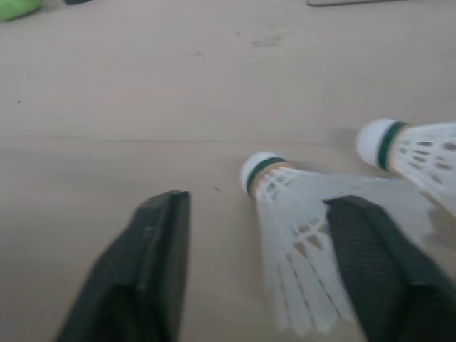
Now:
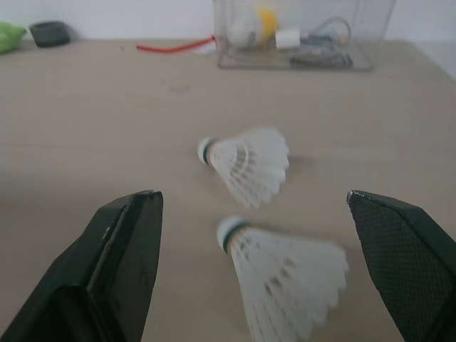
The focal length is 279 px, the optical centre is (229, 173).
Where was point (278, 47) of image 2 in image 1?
out of view
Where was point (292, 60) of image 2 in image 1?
out of view
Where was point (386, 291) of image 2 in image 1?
on the gripper
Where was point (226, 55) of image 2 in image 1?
out of view
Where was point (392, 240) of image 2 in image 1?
on the gripper
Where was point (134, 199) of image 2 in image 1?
on the gripper
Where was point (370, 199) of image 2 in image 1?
on the gripper
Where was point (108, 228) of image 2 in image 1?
on the gripper
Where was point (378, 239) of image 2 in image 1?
on the gripper
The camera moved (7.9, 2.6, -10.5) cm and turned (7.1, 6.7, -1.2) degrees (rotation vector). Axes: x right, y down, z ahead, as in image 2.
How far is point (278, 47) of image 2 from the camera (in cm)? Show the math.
Match in image 1: out of view, so can't triangulate
Estimated depth ≈ 46.0 cm
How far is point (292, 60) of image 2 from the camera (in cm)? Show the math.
Match in image 1: out of view, so can't triangulate
Estimated depth ≈ 44.1 cm
